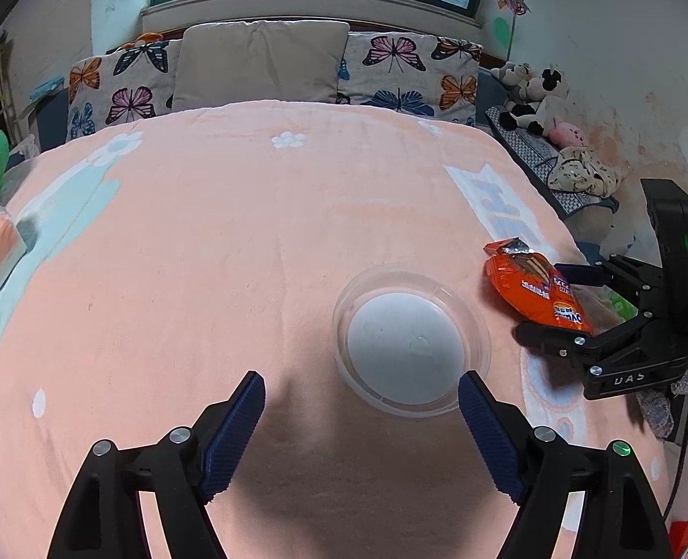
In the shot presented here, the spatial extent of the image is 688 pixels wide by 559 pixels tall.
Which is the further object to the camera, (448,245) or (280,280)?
(448,245)

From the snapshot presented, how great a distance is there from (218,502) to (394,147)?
1.204 ft

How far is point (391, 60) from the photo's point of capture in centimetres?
81.7

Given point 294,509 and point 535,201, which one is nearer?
point 294,509

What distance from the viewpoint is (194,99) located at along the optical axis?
2.577 ft

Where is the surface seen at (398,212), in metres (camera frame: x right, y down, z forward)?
(0.046, -0.058, 0.250)

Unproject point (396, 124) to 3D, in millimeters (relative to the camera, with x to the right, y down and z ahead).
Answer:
(70, -216, 374)

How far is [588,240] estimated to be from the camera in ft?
2.57

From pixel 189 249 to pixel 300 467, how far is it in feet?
0.54

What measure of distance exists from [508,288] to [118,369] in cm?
25.7

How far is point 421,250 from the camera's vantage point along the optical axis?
0.23m

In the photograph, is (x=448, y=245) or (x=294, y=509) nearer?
(x=294, y=509)

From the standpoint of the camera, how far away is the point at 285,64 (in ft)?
2.55

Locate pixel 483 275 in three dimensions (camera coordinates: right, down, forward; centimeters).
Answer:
(10.9, -0.4, 21.8)

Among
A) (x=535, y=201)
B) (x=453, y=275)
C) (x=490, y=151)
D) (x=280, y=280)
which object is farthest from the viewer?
(x=490, y=151)

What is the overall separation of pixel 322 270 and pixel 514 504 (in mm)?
193

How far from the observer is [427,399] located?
0.15m

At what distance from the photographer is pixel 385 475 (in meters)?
0.12

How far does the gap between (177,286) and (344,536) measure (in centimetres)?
17.7

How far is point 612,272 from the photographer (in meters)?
0.17

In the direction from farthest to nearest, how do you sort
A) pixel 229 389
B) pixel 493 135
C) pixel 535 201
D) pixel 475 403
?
pixel 493 135
pixel 535 201
pixel 229 389
pixel 475 403

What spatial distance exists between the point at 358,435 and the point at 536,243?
252 mm

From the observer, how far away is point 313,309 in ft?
0.59
